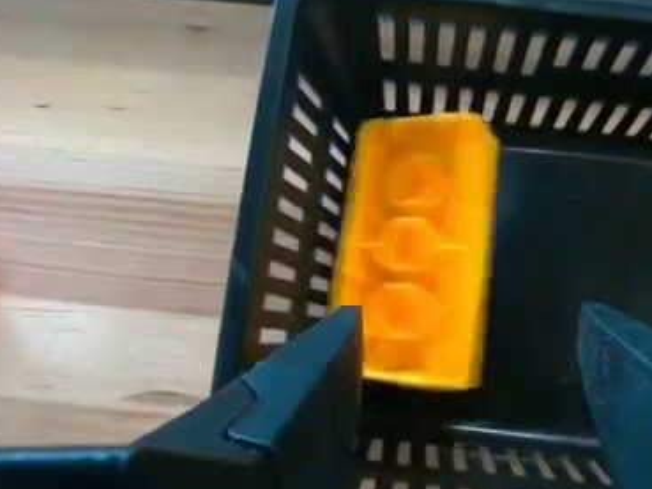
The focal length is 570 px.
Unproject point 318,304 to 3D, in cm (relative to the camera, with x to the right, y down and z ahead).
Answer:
(-0.1, 1.5, 14.9)

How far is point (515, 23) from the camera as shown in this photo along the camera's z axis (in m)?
0.12

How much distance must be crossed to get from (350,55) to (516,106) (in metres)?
0.05

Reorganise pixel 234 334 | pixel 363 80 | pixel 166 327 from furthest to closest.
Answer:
pixel 166 327
pixel 363 80
pixel 234 334

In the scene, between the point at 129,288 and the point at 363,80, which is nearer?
the point at 363,80

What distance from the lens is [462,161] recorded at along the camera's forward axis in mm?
143

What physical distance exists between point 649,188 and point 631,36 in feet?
0.20

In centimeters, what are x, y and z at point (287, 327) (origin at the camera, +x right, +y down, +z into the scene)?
(-0.8, 1.8, 12.9)

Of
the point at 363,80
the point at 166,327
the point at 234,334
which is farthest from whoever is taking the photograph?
the point at 166,327

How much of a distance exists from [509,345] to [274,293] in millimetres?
76

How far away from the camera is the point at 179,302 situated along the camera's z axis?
17.6 cm

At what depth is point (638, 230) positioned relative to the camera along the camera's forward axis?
0.522 ft

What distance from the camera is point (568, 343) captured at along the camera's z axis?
0.515 feet

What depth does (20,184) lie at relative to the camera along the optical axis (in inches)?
7.44

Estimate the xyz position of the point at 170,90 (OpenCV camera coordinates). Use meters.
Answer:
(-0.048, -0.048, 0.189)

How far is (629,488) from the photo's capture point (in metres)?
0.08

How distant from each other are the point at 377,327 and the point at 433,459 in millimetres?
34

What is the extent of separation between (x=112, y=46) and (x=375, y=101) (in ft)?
0.31

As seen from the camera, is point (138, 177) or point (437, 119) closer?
point (437, 119)

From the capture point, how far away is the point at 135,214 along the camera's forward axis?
0.18 meters

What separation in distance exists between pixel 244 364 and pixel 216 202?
8.1 cm

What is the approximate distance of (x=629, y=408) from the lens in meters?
0.08
